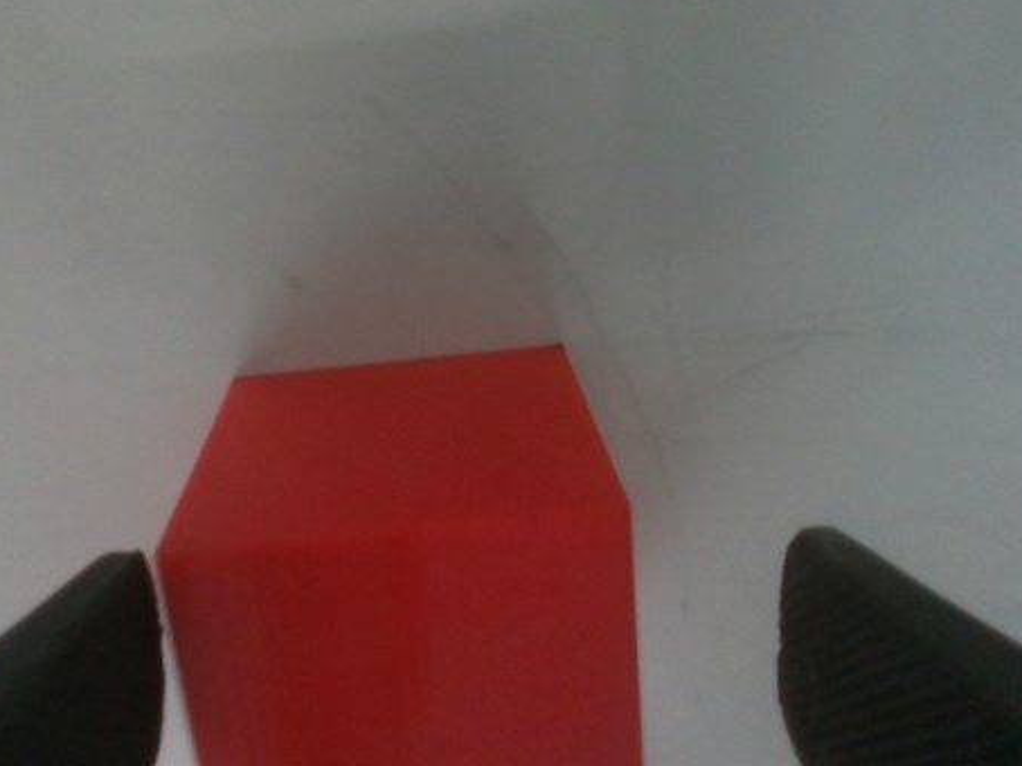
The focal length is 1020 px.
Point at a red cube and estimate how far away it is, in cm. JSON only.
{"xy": [401, 546], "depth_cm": 10.5}
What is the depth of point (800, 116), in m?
0.14
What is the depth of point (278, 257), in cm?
14.6
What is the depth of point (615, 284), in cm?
15.1
